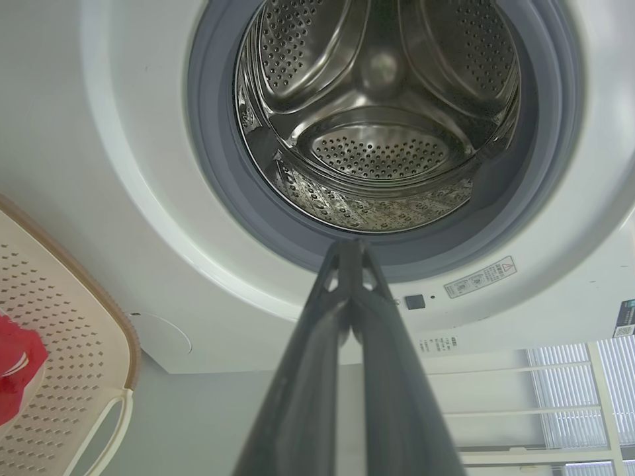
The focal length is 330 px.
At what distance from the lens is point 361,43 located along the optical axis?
58.5cm

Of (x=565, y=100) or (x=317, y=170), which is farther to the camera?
(x=317, y=170)

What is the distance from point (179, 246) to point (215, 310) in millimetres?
104

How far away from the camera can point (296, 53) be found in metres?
0.631

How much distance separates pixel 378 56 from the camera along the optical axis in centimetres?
59.2

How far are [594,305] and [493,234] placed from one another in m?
0.145

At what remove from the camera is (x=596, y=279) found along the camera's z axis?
30.3cm

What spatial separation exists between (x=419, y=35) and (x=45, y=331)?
2.343 ft

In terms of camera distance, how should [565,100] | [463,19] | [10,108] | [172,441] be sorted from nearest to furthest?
[565,100], [10,108], [463,19], [172,441]

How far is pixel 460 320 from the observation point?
385 mm

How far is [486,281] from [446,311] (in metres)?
0.065

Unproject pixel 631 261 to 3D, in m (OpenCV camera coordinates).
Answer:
(0.311, 0.024, 0.284)

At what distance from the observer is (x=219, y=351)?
1.712ft

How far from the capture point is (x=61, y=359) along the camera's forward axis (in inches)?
17.52

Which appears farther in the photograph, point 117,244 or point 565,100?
point 117,244

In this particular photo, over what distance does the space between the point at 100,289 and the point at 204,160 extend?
204 mm

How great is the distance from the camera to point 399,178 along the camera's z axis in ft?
2.439

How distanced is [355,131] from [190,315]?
477 mm

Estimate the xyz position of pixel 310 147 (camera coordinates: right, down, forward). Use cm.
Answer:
(-1.5, -20.5, 73.3)

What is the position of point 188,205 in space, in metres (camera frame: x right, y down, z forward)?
(-0.143, -0.036, 0.383)

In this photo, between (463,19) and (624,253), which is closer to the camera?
(624,253)

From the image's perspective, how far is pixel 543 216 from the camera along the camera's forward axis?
296mm

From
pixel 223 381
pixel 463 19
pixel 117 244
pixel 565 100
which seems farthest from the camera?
pixel 223 381
